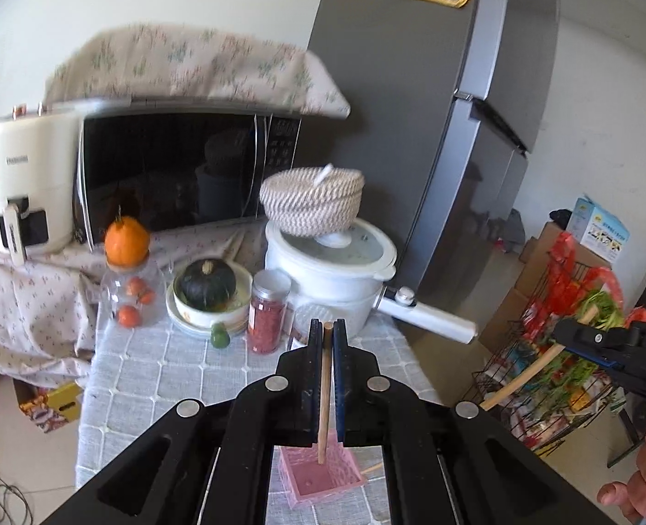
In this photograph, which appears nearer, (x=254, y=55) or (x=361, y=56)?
(x=254, y=55)

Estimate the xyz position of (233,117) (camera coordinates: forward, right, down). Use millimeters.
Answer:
(472, -172, -275)

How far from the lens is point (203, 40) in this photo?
0.331 m

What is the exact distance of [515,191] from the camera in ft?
3.261

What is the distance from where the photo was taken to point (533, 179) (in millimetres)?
2043

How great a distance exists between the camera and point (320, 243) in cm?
48.1

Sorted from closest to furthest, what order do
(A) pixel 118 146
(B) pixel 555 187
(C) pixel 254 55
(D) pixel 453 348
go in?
(A) pixel 118 146 < (C) pixel 254 55 < (D) pixel 453 348 < (B) pixel 555 187

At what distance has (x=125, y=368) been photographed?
0.357 metres

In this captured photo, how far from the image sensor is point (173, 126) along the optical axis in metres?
0.406

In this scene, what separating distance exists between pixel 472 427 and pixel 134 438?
1.381 feet

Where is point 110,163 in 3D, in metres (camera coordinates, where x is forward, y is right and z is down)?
(0.361, -0.364, -0.167)

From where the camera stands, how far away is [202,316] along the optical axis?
42.2cm

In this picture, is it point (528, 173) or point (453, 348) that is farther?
point (528, 173)

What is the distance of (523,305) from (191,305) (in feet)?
3.653

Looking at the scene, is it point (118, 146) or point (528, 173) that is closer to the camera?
point (118, 146)

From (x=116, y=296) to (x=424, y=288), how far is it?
0.686 m

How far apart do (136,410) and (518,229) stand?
275.0 centimetres

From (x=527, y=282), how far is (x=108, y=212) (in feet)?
4.246

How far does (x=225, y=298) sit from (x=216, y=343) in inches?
3.44

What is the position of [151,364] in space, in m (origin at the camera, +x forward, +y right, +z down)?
(0.385, -0.283, 0.169)

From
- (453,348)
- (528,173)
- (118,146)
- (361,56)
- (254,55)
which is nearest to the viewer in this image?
(118,146)

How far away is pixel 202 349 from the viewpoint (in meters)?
0.446

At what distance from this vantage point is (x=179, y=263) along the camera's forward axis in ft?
1.902
